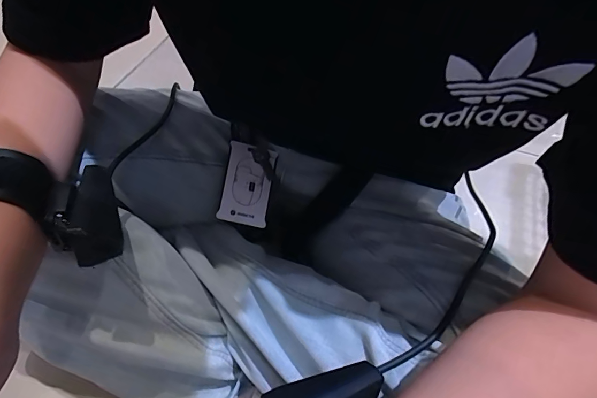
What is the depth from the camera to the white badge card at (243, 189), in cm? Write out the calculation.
Edge pixels: (254, 145), (239, 224)
Physical size parallel to the image plane ≈ 8.5 cm
Apparent size = √((254 - 239)² + (224 - 145)²) = 80 px
Focal length ≈ 380 px
Depth = focal length × physical size / apparent size = 380 × 8.5 / 80 = 40.4 cm
